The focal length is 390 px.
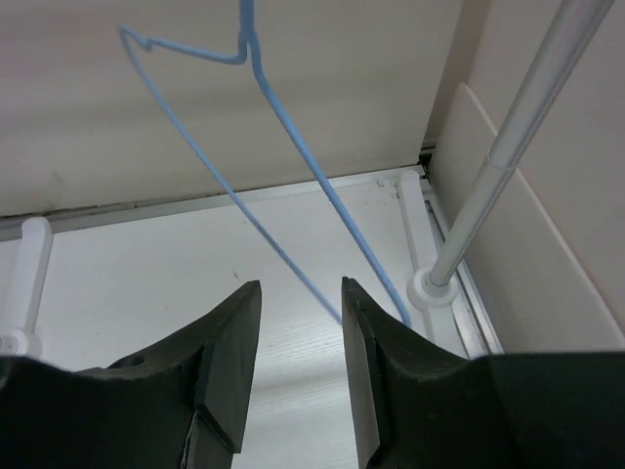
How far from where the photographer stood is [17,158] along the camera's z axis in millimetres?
491

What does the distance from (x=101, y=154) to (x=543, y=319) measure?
0.575 meters

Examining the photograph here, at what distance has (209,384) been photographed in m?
0.077

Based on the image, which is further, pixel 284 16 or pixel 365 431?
pixel 284 16

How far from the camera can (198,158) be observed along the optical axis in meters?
0.542

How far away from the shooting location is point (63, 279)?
1.679 feet

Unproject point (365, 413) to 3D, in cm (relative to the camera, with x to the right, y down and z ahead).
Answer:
(1.1, 3.8, 8.2)

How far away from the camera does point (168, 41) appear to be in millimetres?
402

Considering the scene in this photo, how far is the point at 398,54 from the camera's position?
0.464 m

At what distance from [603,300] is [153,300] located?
19.36 inches

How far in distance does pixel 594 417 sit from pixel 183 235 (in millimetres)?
558

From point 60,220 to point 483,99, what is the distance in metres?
0.609

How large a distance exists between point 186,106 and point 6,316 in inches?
13.24

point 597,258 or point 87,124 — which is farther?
point 87,124

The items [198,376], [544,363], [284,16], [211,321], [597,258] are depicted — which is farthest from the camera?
[284,16]

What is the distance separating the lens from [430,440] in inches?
1.88

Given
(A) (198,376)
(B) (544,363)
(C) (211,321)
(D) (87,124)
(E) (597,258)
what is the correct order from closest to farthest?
(B) (544,363)
(A) (198,376)
(C) (211,321)
(E) (597,258)
(D) (87,124)

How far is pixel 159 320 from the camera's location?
0.483m

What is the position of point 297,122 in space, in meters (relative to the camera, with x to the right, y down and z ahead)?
(-0.023, -0.154, 0.521)

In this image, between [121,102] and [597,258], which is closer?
[597,258]

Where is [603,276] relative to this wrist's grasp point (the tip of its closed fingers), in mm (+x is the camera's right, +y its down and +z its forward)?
(259, 15, 187)

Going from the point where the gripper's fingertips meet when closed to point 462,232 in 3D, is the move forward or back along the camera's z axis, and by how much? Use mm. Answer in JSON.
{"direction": "forward", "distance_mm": 215}

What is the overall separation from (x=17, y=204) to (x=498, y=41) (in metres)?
0.676

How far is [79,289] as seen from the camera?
50.5 cm

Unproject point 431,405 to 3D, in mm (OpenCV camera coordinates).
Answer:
(14, 20, 46)

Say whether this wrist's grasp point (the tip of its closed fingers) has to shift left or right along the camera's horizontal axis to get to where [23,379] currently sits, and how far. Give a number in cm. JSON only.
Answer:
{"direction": "left", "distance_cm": 2.1}

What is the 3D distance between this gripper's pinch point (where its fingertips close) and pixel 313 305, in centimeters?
35.1
